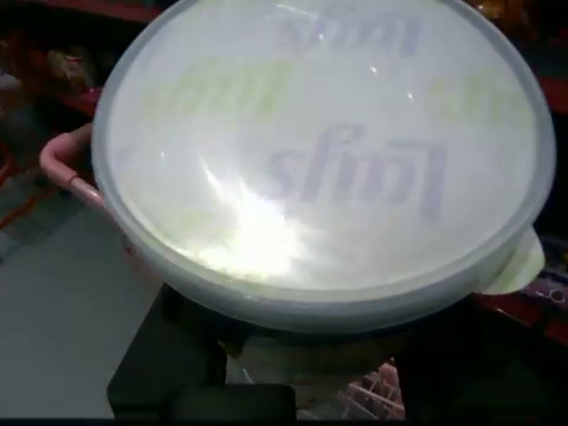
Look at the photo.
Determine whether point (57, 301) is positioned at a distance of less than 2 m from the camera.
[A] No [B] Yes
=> [B] Yes
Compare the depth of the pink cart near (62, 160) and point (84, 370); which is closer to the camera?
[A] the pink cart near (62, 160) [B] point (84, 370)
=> [A] the pink cart near (62, 160)
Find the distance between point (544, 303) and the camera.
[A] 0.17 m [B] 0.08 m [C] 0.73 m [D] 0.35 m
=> [C] 0.73 m
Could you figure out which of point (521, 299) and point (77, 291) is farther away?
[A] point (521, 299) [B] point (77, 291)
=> [B] point (77, 291)
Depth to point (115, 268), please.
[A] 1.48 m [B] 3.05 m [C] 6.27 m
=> [A] 1.48 m
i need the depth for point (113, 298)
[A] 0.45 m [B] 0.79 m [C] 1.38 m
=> [C] 1.38 m
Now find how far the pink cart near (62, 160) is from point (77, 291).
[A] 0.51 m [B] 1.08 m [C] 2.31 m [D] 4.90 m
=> [B] 1.08 m
